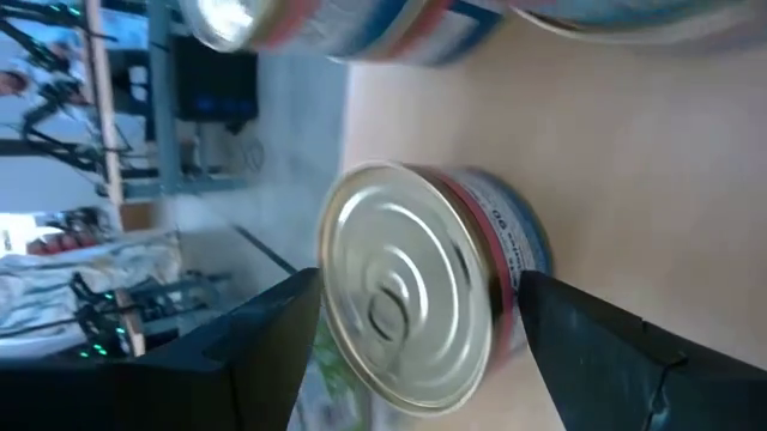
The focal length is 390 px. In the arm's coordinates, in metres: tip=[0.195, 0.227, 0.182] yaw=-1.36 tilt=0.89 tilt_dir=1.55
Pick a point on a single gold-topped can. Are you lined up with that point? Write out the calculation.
Single gold-topped can: pixel (408, 287)
Where the gripper would land if it went straight down: (441, 280)
Gap right in the picture ~ -0.013 m
Gap up in the picture ~ -0.005 m
Picture right, in the arm's axes = (cos(yaw), sin(yaw)) = (cos(-1.36), sin(-1.36)) = (0.209, -0.978)
Picture up, in the arm's axes = (-sin(yaw), cos(yaw)) = (0.978, 0.209)
Move = gap right * picture right + gap up * picture up = -0.013 * (0.209, -0.978) + (-0.005) * (0.978, 0.209) = (-0.008, 0.012) m
Target = tip + move = (0.195, 0.227) + (-0.008, 0.012) = (0.187, 0.239) m
Length of the move = sqrt((-0.008)**2 + 0.012**2) = 0.014 m
Lined up (within 0.02 m)? 0.014 < 0.02, so yes
